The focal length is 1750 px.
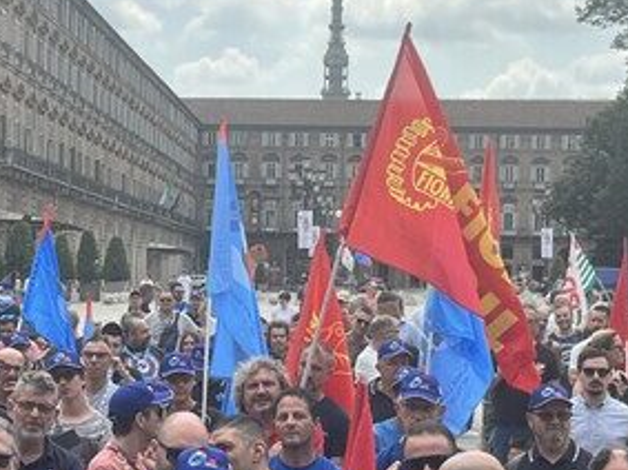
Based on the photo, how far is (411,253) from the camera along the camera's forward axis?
865cm

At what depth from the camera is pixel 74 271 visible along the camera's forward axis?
5979cm

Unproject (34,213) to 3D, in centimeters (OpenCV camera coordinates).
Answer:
(-1094, -83, 6824)

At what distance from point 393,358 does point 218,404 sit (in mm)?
1922

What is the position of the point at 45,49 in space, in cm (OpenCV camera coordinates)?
(-1120, -773, 7293)

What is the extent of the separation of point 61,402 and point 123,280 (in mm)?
63950

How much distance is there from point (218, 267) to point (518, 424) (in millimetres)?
2139

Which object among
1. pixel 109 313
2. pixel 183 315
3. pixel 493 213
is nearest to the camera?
pixel 493 213

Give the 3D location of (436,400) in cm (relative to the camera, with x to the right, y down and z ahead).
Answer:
(56, 76, 806)

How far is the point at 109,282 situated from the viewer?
70.3 meters

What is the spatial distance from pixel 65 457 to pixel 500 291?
2.56 m

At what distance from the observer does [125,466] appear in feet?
24.4

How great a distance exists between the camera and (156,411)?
7644mm

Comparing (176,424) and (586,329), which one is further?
(586,329)

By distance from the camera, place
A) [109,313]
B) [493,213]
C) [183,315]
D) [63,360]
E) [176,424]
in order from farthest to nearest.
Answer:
[109,313] > [183,315] > [493,213] > [63,360] > [176,424]

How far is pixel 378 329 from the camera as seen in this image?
43.5ft

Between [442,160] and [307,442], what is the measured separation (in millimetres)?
1809

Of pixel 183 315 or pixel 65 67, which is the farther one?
pixel 65 67

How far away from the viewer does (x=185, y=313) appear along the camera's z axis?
18.2 meters

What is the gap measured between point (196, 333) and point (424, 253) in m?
8.37

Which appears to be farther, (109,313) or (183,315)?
(109,313)

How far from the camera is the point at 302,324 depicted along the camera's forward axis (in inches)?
413

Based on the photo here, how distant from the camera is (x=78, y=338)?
1649 centimetres
